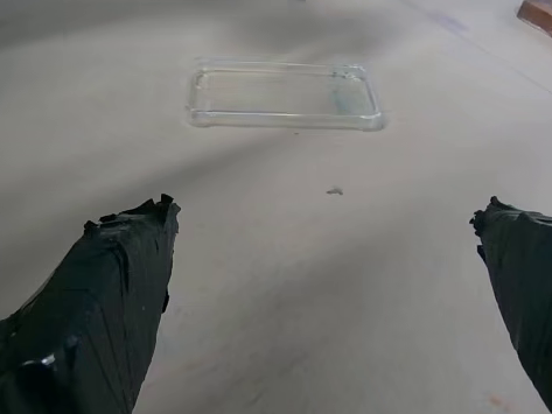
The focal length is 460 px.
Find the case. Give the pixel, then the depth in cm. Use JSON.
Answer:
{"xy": [284, 96], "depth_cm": 28.6}

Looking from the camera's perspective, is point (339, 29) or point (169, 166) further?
point (339, 29)

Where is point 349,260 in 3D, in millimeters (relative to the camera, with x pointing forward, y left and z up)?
(211, -33, -24)

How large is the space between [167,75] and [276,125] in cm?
8.1

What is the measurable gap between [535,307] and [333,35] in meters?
0.30

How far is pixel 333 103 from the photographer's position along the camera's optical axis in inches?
11.24

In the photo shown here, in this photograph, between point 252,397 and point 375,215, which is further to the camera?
point 375,215

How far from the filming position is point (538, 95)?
0.32m

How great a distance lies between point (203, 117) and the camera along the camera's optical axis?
0.875ft

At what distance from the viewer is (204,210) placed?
0.22 meters

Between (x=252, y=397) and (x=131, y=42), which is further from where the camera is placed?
(x=131, y=42)

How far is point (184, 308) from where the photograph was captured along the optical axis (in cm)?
18.9

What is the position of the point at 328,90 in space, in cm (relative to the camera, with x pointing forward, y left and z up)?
(29.5, -3.4, 7.6)

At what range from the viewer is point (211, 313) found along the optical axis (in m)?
0.19

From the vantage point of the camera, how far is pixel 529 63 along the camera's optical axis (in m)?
0.35

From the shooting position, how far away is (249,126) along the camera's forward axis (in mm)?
264

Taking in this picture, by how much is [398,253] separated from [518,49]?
0.25 m
